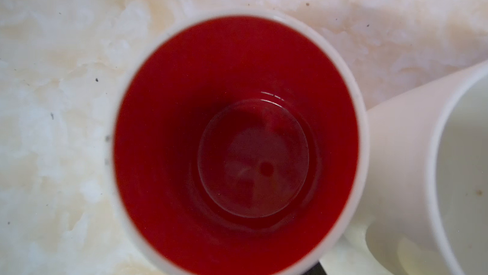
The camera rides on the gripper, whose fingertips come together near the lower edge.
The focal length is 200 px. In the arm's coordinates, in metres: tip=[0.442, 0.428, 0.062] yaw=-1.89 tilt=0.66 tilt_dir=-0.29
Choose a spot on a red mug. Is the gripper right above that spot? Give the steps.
Red mug: at (237, 147)
Where the gripper would land: (269, 236)
Offset right in the picture ≈ -0.020 m
Offset up in the picture ≈ 0.053 m
Picture right, in the arm's axes = (cos(yaw), sin(yaw)) = (cos(-1.89), sin(-1.89)) = (-0.314, -0.949)
Picture up, in the arm's axes = (-sin(yaw), cos(yaw)) = (0.949, -0.314)
Move = offset right · picture right + offset up · picture up = -0.020 · (-0.314, -0.949) + 0.053 · (0.949, -0.314) = (0.057, 0.002) m
Target = tip + move = (0.442, 0.428) + (0.057, 0.002) = (0.499, 0.430) m
Distance to move = √(0.057² + 0.002²) = 0.057 m
Lined up (within 0.02 m)? 0.057 ≥ 0.02, so no
